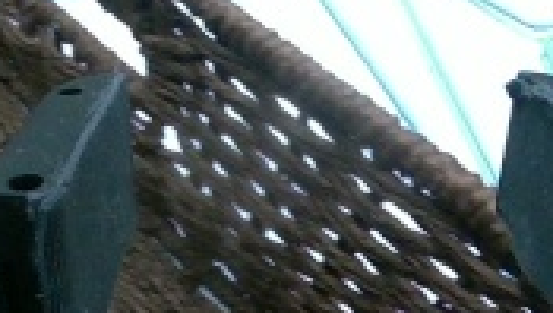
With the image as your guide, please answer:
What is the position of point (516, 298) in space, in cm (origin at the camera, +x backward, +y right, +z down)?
(-14.6, 5.2, 3.1)

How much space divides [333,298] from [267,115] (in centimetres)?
5.6

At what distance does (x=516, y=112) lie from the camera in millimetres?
109

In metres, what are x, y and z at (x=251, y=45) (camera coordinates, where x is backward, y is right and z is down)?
(-0.172, -0.006, -0.027)

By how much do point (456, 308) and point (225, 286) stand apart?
0.105 m

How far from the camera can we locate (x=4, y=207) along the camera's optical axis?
7.6 centimetres

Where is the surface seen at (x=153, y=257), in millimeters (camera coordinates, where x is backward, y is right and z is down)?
(-254, -46, 38)

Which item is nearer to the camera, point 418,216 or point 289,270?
point 418,216

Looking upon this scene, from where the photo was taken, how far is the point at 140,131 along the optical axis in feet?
0.747

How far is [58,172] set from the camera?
0.080m

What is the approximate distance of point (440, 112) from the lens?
0.327 meters

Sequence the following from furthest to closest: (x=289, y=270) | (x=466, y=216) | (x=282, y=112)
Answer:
1. (x=289, y=270)
2. (x=282, y=112)
3. (x=466, y=216)

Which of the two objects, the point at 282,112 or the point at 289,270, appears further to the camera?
the point at 289,270

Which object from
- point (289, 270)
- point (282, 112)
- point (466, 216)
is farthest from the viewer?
point (289, 270)

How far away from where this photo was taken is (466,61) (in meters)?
0.353

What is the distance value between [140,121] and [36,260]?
0.500 ft

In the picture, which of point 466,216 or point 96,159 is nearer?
point 96,159

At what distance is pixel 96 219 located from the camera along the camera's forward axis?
9.0cm

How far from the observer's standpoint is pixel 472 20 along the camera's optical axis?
376 mm

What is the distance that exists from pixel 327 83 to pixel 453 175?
0.037 m

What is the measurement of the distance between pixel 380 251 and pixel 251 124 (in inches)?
1.94

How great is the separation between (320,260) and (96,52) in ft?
0.356

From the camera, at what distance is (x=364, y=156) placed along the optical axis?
16.1cm
